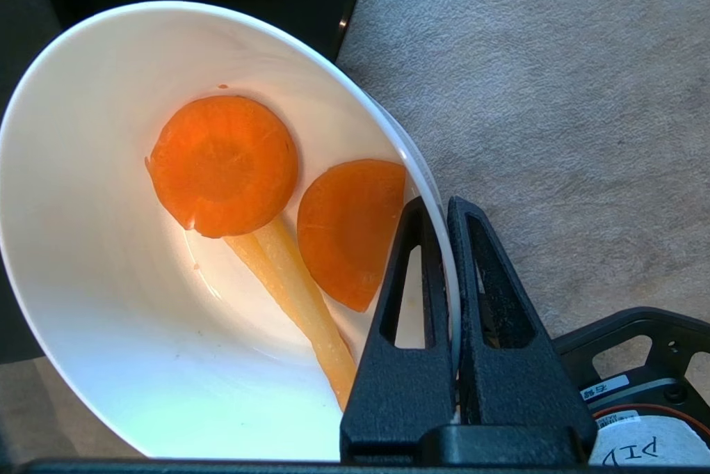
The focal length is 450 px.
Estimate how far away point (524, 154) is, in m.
0.741
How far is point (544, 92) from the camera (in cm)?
71.2
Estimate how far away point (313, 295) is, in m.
0.143
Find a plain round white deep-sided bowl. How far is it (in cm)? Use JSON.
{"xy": [174, 346], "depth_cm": 14.7}
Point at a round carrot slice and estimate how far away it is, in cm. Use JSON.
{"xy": [221, 163], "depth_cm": 13.3}
